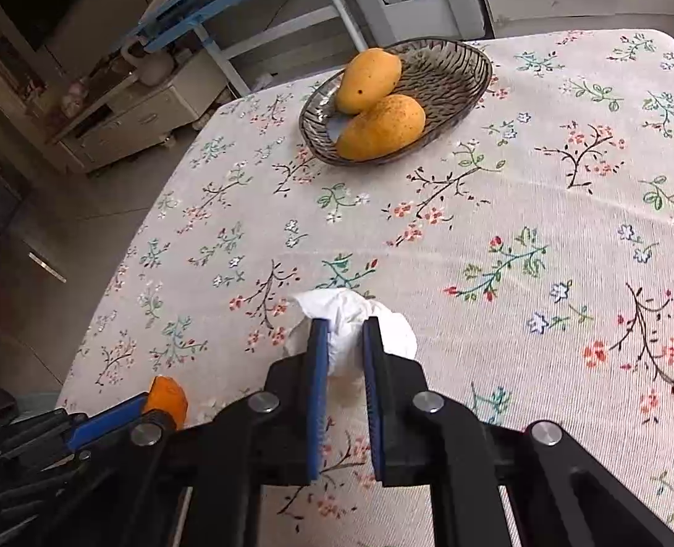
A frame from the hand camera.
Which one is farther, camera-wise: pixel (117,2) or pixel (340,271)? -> pixel (117,2)
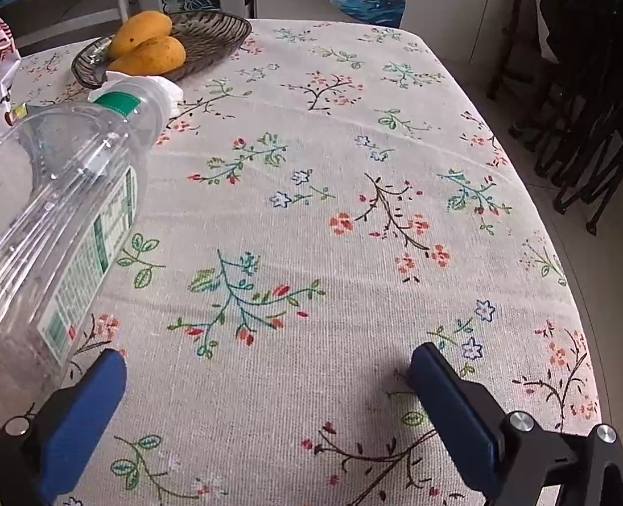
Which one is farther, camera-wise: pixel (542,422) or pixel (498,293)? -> pixel (498,293)
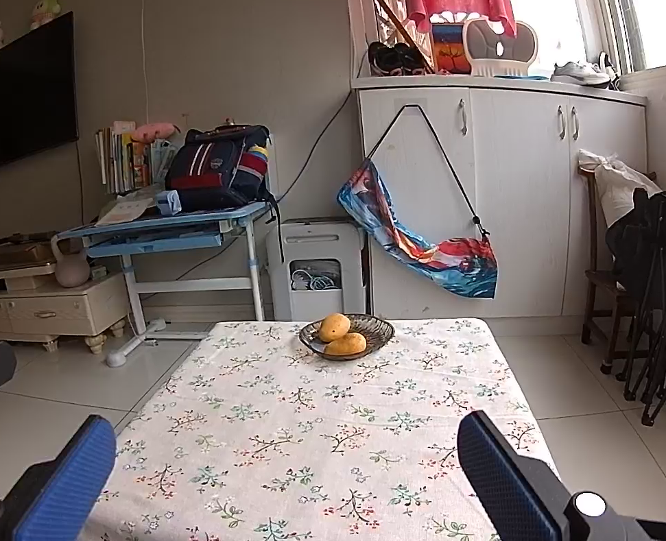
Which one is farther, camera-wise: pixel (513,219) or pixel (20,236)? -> pixel (20,236)
